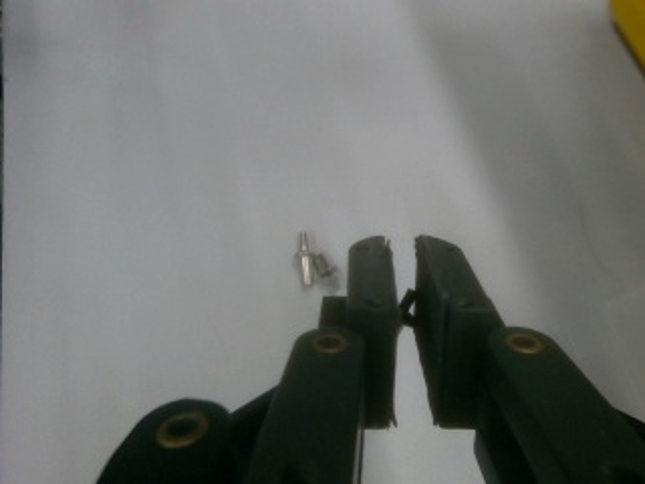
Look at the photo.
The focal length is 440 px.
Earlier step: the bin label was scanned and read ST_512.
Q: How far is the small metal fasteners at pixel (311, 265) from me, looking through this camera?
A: 177 mm
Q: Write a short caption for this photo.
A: A dark robot gripper hovers over a white surface beside a couple of tiny silvery metal parts.
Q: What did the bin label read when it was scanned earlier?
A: ST_512
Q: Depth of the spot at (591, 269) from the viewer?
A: 168 mm
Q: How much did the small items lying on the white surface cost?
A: Can't tell from the photo
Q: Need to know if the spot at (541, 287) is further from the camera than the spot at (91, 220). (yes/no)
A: No
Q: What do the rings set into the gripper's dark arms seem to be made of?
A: Brass-coloured metal
